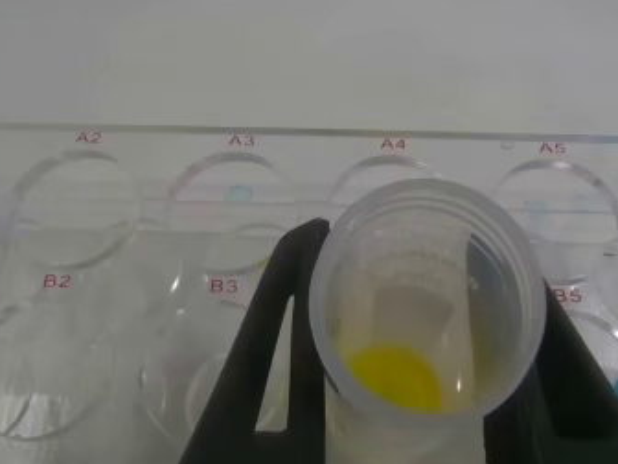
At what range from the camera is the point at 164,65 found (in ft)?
0.817

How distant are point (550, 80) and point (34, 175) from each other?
0.199 meters

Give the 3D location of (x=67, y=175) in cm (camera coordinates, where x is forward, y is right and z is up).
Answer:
(22.6, -8.8, 2.0)

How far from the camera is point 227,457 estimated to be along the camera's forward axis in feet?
0.248

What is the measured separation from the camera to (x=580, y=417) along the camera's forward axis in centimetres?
7.8

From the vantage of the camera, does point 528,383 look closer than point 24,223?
Yes

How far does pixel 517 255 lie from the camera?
0.091 m

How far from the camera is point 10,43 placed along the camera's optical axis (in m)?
0.259

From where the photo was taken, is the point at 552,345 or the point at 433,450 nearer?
the point at 552,345

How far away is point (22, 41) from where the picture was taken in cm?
25.9

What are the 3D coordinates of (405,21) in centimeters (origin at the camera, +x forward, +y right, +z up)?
(25.0, 4.0, 8.6)

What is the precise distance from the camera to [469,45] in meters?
0.243

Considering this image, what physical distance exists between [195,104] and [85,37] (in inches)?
2.34

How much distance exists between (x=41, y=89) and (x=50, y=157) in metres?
0.034

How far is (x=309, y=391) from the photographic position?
3.38 inches

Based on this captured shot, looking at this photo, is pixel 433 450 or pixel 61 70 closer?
pixel 433 450

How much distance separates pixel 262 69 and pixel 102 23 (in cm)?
7.3
